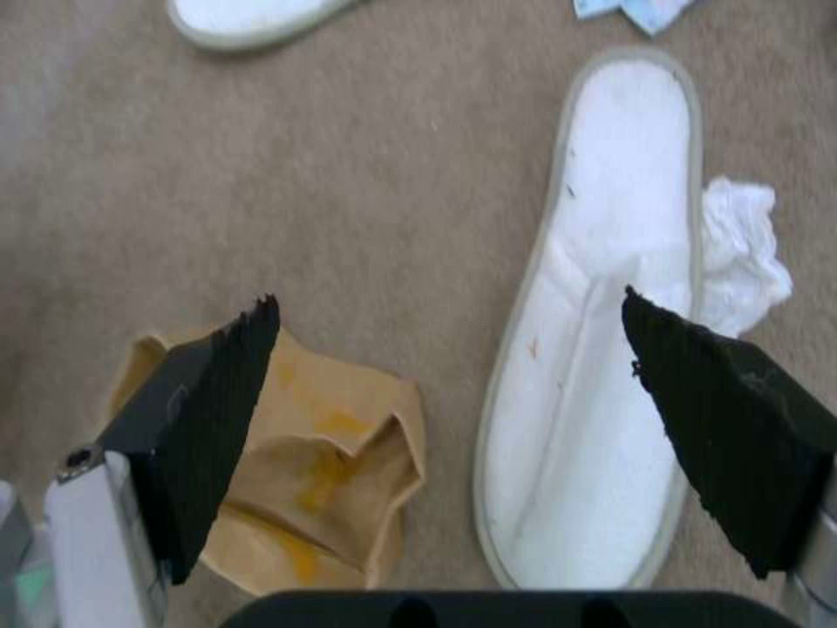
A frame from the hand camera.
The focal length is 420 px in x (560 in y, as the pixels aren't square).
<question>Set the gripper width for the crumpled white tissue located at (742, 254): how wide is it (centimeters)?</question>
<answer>I'd estimate 4.1 centimeters.</answer>
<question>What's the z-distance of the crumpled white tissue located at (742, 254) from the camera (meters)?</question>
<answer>0.244 meters from the camera.</answer>
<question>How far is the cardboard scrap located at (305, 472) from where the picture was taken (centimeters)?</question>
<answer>About 25.7 centimeters.</answer>
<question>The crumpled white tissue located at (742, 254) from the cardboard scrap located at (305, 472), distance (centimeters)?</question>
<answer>Best guess: 27.6 centimeters.</answer>
